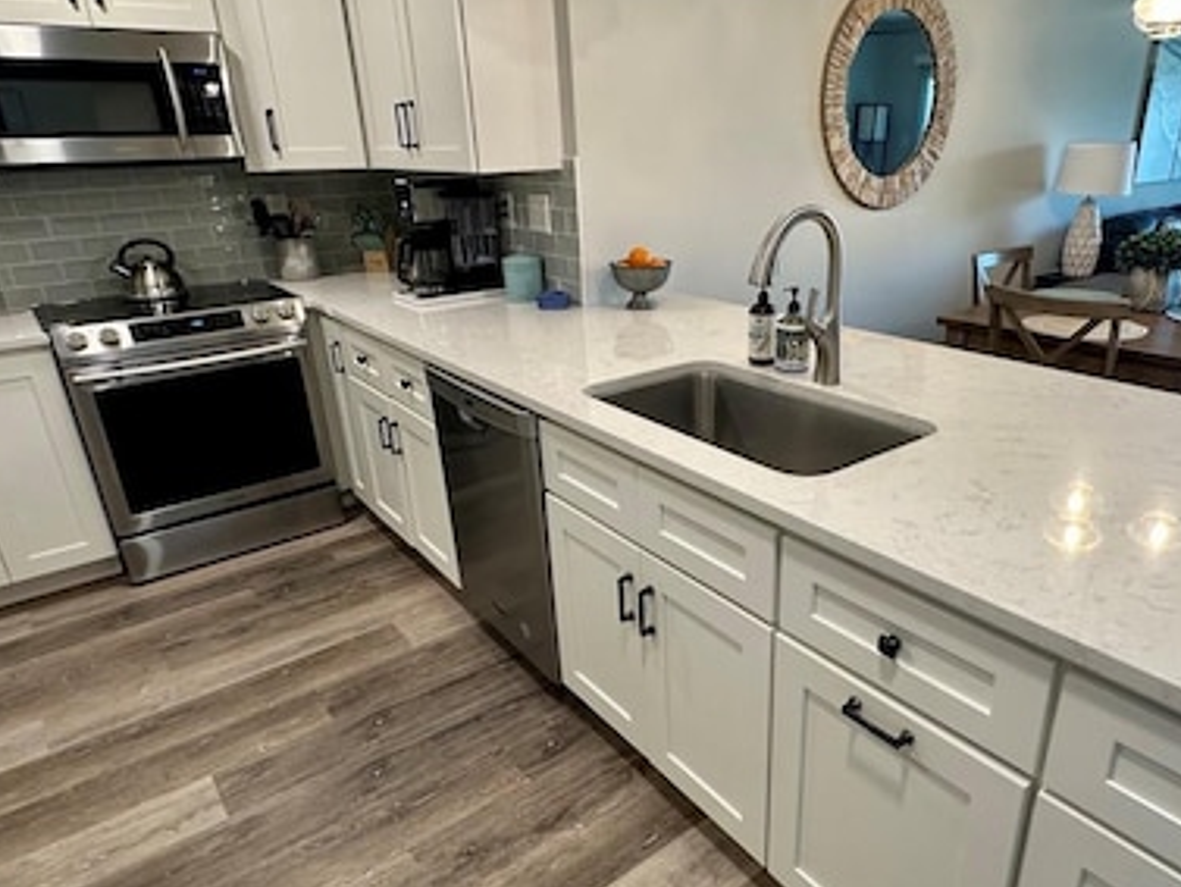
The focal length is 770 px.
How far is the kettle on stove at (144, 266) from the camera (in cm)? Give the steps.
Edges: (110, 270), (181, 271)
True size ≈ 26.6 cm
Apparent size = √((181 − 110)² + (271 − 270)²) = 71 px
Distance = focal length × true size / apparent size = 770 × 26.6 / 71 = 288.5 cm
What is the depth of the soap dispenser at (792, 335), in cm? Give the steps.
Edges: (795, 285), (792, 373)
True size ≈ 21.0 cm
Apparent size = √((795 − 792)² + (373 − 285)²) = 88 px
Distance = focal length × true size / apparent size = 770 × 21.0 / 88 = 183.8 cm
